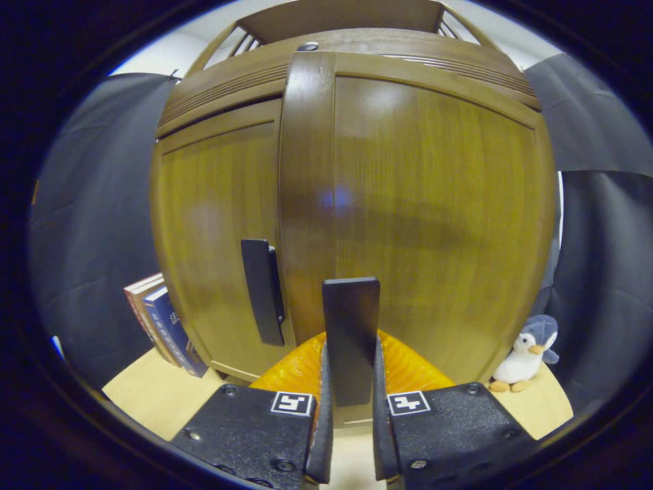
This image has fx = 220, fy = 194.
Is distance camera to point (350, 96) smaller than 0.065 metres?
no

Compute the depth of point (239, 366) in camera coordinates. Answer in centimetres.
33.6 centimetres

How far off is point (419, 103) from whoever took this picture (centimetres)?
14.2 centimetres

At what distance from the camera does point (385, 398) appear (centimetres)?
6.4 centimetres

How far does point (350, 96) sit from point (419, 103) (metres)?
0.061 metres

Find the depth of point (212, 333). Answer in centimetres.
31.3 centimetres

